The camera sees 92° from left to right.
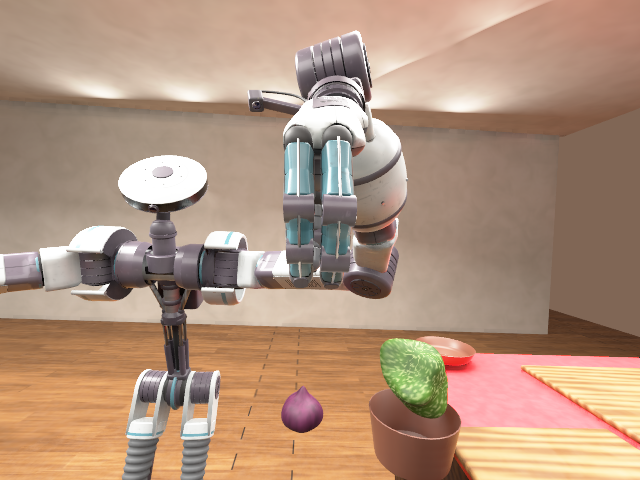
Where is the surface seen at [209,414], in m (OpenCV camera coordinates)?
(-0.383, 0.605, 1.067)

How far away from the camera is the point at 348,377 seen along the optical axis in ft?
10.434

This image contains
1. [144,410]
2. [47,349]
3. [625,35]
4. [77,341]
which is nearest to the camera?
[144,410]

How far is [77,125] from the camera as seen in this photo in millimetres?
4577

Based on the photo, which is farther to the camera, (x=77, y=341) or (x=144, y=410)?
(x=77, y=341)

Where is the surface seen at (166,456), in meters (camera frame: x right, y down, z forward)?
(-0.984, 1.387, 1.972)

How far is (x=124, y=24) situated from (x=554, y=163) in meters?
5.966

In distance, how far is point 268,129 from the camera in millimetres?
4717

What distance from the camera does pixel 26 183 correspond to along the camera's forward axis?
179.52 inches

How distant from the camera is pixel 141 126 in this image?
15.167 feet

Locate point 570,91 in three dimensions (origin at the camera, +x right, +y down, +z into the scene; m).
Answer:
(2.858, -1.694, 3.512)

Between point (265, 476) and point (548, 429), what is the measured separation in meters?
1.598

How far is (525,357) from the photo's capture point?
1.615 metres

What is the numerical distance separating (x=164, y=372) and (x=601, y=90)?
16.088ft

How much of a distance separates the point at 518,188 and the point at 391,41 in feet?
11.405

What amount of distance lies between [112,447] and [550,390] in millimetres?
2552

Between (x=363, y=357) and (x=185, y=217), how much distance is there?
326.4 cm

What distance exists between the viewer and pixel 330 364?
347.8 centimetres

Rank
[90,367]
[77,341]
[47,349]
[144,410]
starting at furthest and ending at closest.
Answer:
[77,341]
[47,349]
[90,367]
[144,410]

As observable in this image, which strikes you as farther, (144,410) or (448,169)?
(448,169)

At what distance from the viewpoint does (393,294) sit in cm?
487.0

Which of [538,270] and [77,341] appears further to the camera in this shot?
[538,270]

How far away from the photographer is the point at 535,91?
139.70 inches
